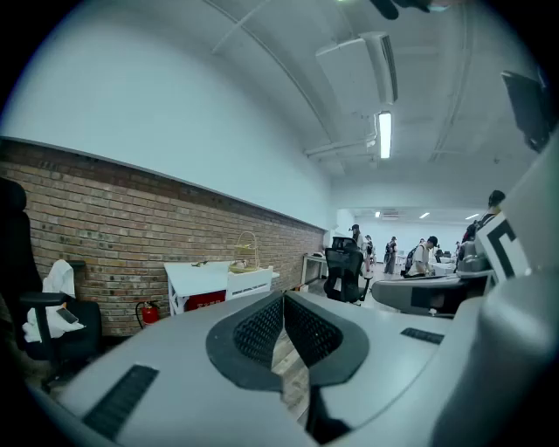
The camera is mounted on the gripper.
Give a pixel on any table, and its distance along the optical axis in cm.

(196, 272), 83 cm

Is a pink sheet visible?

no

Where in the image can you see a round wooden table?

not in this picture

